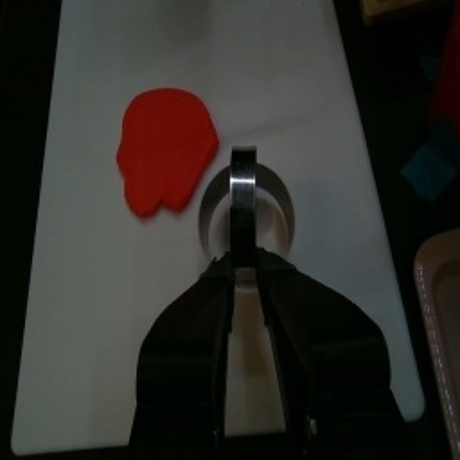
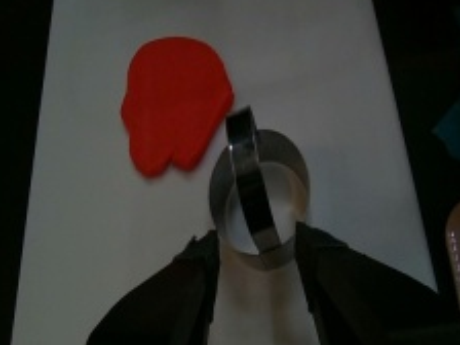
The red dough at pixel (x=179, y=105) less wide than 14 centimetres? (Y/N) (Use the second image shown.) Y
